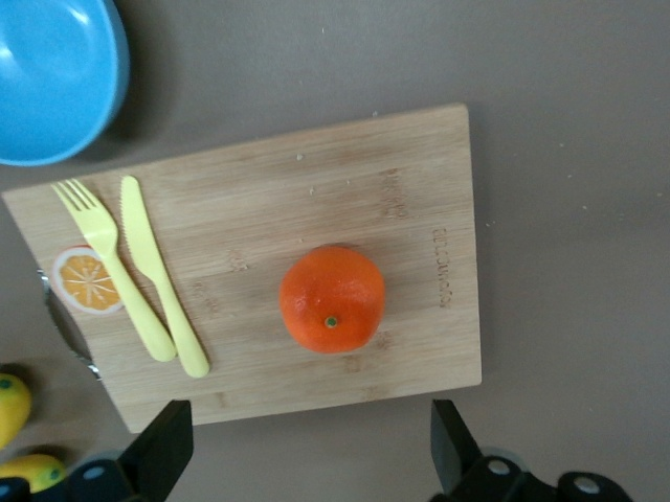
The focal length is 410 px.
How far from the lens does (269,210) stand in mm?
292

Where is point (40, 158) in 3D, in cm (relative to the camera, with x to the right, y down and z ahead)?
(-17.5, -5.7, 23.7)

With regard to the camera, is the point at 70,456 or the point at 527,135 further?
the point at 70,456

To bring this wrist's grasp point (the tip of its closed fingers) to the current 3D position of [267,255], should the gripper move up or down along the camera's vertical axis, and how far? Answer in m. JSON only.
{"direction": "up", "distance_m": 0.062}

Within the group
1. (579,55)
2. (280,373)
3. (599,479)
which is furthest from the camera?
(280,373)

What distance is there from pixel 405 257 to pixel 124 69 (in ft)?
0.716

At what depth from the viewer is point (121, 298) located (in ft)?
1.024

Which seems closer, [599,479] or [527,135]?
[599,479]

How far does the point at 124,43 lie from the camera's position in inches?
8.98

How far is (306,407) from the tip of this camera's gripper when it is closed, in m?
0.216

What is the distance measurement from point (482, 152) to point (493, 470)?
236 millimetres

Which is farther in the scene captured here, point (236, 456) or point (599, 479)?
point (236, 456)

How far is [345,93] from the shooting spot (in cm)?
27.3

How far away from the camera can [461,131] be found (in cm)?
27.1

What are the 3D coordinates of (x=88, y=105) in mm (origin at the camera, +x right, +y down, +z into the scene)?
(-159, -96, 255)

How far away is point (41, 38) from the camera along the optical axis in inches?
9.72

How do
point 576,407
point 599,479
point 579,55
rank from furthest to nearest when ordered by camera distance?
point 576,407 > point 579,55 > point 599,479

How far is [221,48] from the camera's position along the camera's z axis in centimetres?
26.1

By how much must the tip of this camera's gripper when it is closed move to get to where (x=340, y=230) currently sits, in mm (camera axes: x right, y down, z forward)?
(12, -80, 134)

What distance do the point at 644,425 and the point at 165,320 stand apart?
459 mm

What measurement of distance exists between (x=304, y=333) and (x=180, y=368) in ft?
0.471

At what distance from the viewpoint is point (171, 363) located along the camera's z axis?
1.129 feet

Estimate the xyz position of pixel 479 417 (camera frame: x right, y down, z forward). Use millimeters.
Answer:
(136, 156, 388)

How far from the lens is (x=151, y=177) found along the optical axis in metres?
0.281

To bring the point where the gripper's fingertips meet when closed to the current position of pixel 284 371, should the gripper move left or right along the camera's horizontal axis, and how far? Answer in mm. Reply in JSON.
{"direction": "left", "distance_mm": 36}

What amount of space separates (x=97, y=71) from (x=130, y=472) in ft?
0.791

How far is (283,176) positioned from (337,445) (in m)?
0.272
